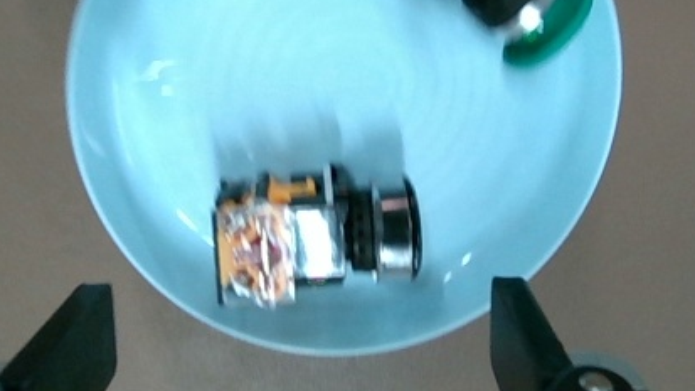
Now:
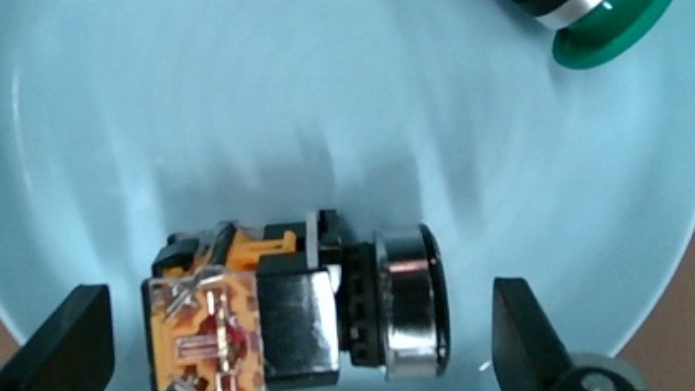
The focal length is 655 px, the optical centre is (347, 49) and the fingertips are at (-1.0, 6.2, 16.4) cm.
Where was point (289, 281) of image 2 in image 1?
[311, 213]
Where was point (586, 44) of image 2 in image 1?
[525, 50]
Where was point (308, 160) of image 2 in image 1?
[323, 128]
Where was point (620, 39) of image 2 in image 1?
[548, 49]
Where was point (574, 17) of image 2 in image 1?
[516, 38]
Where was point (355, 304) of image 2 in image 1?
[357, 229]
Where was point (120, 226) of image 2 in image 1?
[186, 172]
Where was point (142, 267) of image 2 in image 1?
[203, 201]
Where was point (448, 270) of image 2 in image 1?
[422, 208]
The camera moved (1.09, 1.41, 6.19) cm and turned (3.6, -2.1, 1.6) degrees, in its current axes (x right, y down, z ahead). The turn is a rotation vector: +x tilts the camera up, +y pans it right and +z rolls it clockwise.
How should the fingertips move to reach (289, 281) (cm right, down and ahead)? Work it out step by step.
Match in image 1: (311, 213)
Lens distortion: small
Corrected for the turn = (311, 213) rotated by (-3.6, 2.1, -1.6) degrees = (340, 258)
Disparity in x = 340 - 289 = 51 px
Pixels from centre = 340 - 347 = -7 px
Depth = (focal length × move right - pixels from centre × move ahead) / disparity = (655 × 1.09 - (-7) × 6.19) / 51 = (713.95 - (-43.33)) / 51 = 757.28 / 51 = 14.8 cm
Right of the camera = (x - centre x) × depth / focal length = (289 - 347) × 14.8 / 655 = -1.3 cm
Down from the camera = (y - centre y) × depth / focal length = (281 - 49) × 14.8 / 655 = 5.2 cm
From the fingertips = (right, down, depth) - fingertips = (-1.3, 5.2, 14.8) - (-1.0, 6.2, 16.4) = (-0.3, -1.0, -1.6) cm
Between the fingers? maybe
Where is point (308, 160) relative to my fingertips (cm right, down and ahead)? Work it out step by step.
Match in image 1: (323, 128)
Lens distortion: small
Corrected for the turn = (323, 128) rotated by (-3.6, 2.1, -1.6) degrees = (350, 170)
Disparity in x = 350 - 308 = 42 px
Pixels from centre = 350 - 347 = 3 px
Depth = (focal length × move right - pixels from centre × move ahead) / disparity = (655 × 1.09 - 3 × 6.19) / 42 = (713.95 - 18.57) / 42 = 695.38 / 42 = 16.6 cm
Right of the camera = (x - centre x) × depth / focal length = (308 - 347) × 16.6 / 655 = -1.0 cm
Down from the camera = (y - centre y) × depth / focal length = (160 - 49) × 16.6 / 655 = 2.8 cm
From the fingertips = (right, down, depth) - fingertips = (-1.0, 2.8, 16.6) - (-1.0, 6.2, 16.4) = (0.0, -3.4, 0.2) cm
Between the fingers? no
